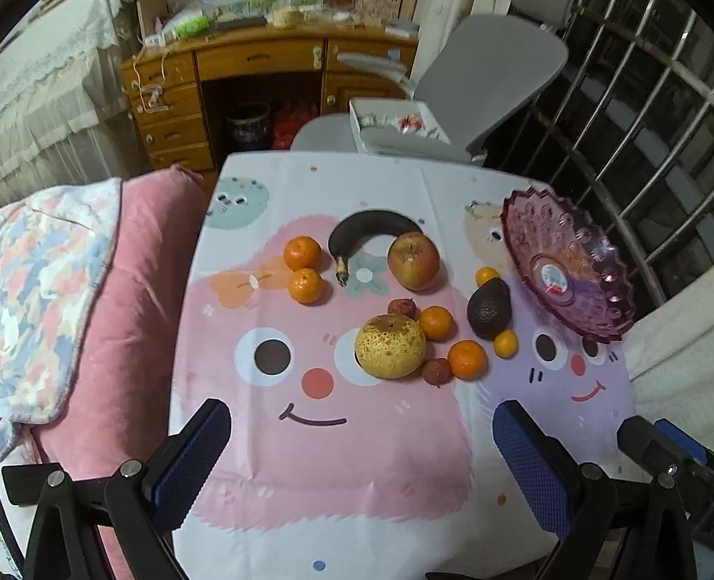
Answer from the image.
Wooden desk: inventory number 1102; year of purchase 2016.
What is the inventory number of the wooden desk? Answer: 1102
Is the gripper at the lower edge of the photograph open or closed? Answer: It is open.
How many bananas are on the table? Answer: There is one banana on the table.
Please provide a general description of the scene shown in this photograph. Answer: The photograph shows an indoor room with a table covered by a cloth printed with cartoon faces, on which assorted fruit and a translucent glass-like bowl are placed. A grey chair and a wooden desk with drawers stand beyond the table, while pink upholstery and a patterned blanket are on the left. Metal bars are visible on the right, and dark gripper parts appear along the lower edge.
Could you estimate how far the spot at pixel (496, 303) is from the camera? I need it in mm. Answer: 340
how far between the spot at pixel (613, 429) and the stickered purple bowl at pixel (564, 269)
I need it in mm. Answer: 275
